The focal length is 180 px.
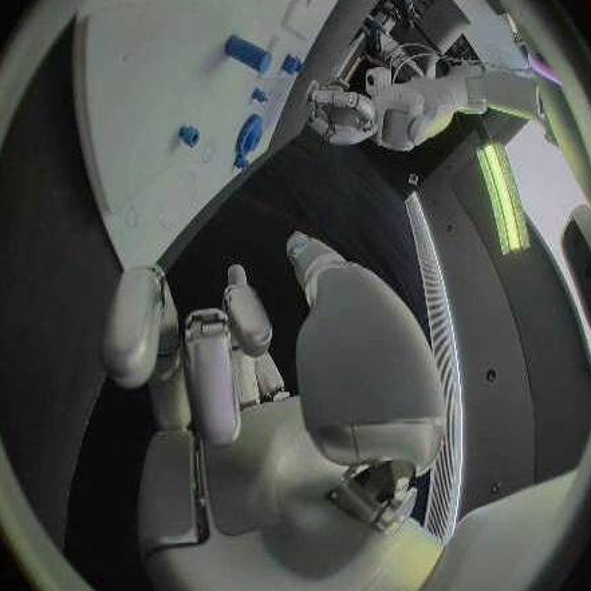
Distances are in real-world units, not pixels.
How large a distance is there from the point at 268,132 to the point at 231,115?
205mm

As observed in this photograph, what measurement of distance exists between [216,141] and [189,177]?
0.169 ft

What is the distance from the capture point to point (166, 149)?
4.37 inches

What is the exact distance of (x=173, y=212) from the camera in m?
0.180

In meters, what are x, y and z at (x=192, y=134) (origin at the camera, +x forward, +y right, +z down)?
(0.111, -0.085, -0.106)

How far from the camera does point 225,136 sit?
7.65 inches

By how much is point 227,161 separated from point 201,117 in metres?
0.126

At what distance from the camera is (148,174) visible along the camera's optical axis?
106mm

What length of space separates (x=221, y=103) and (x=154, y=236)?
0.141 m

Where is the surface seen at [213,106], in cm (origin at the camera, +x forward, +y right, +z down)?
(13.3, -8.2, -15.4)

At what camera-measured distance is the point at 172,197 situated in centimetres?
16.1

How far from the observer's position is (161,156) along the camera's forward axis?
10.9cm

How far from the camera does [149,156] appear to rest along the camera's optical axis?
0.316 feet

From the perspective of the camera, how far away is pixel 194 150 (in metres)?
0.152

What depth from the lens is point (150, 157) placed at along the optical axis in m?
0.099

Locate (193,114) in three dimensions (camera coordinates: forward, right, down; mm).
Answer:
(115, -91, -131)
